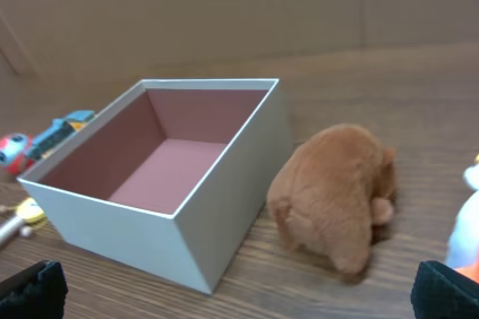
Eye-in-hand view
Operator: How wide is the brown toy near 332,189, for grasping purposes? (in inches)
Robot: The real-world width of the brown toy near 332,189 is close to 3.7 in.
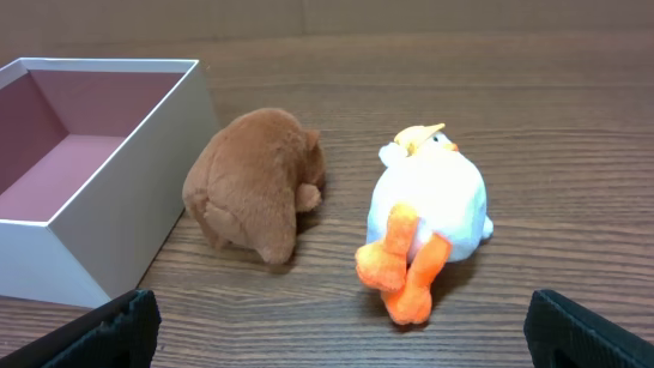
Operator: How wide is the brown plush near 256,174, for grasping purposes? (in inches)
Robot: The real-world width of the brown plush near 256,174 is close to 3.5 in.
